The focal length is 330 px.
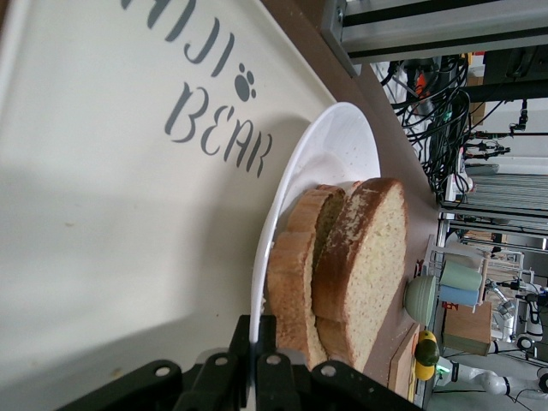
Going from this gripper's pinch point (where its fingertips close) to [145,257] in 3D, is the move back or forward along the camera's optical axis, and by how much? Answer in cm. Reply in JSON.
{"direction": "back", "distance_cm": 2.2}

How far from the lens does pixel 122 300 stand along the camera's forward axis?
0.440 feet

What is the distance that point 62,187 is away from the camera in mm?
111

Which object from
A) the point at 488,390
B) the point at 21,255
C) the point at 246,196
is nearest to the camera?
the point at 21,255

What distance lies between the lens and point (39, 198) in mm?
105

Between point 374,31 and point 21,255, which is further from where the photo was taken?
point 374,31

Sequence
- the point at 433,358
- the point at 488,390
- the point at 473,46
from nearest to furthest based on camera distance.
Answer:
the point at 473,46 → the point at 433,358 → the point at 488,390

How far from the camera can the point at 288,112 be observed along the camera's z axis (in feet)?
0.759

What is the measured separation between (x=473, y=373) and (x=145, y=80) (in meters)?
3.069

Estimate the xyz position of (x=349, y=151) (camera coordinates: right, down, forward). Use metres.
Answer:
(0.055, -0.044, 0.251)

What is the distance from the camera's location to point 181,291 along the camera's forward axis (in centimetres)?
16.2

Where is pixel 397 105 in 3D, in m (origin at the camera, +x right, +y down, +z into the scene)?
(0.185, -0.159, 0.506)

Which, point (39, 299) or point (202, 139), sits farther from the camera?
point (202, 139)

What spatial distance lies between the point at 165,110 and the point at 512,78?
1013 millimetres

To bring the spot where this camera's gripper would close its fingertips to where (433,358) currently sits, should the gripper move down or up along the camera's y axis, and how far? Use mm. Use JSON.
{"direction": "down", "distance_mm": 369}

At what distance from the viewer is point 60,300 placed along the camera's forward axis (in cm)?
11.3

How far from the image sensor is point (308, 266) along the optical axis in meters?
0.164

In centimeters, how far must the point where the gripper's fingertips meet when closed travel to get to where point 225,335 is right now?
4.0

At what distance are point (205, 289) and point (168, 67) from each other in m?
0.110

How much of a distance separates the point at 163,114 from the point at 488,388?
304.5 centimetres

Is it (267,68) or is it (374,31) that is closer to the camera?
(267,68)

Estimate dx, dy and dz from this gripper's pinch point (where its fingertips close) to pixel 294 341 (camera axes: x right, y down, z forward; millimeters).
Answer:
(20, 5, 4)

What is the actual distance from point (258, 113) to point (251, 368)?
140mm

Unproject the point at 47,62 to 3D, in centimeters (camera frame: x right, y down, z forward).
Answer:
(-7.2, -4.6, 10.3)

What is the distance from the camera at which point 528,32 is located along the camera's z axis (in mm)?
230

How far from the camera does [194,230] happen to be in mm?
166

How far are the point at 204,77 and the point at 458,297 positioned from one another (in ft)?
3.808
